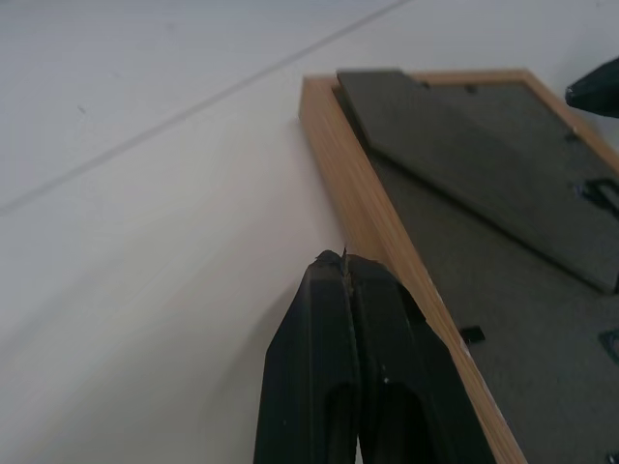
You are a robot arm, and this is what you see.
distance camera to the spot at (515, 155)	142 millimetres
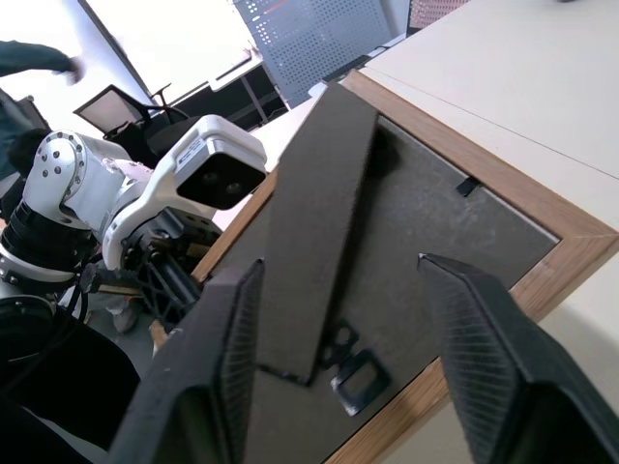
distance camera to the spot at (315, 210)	166 millimetres
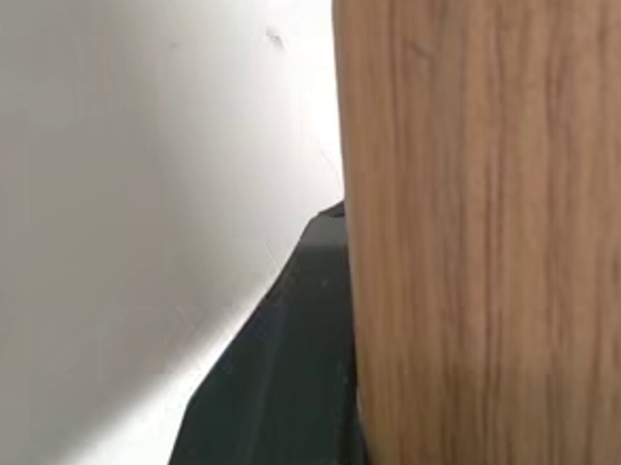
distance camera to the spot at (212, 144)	200 millimetres
